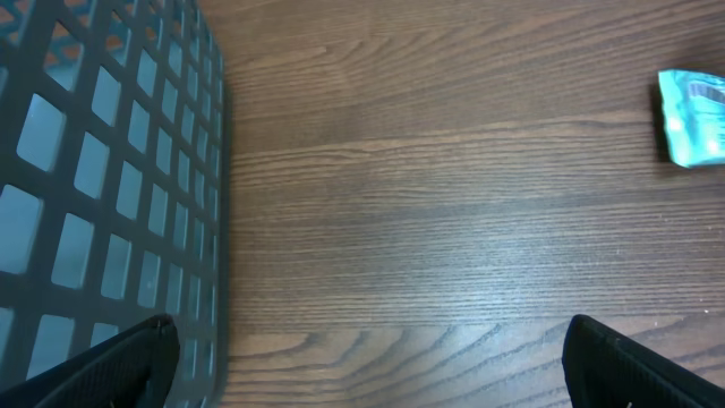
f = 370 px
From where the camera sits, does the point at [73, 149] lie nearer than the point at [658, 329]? Yes.
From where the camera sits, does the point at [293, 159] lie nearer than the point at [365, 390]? No.
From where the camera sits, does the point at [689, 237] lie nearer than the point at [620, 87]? Yes.
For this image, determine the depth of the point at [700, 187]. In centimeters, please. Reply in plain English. The point at [700, 187] sits 26.8 cm from the camera.
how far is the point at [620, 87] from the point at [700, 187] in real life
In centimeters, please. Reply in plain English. The real-world distance between the point at [700, 187] and the point at [620, 87] is approximately 10.1 cm.
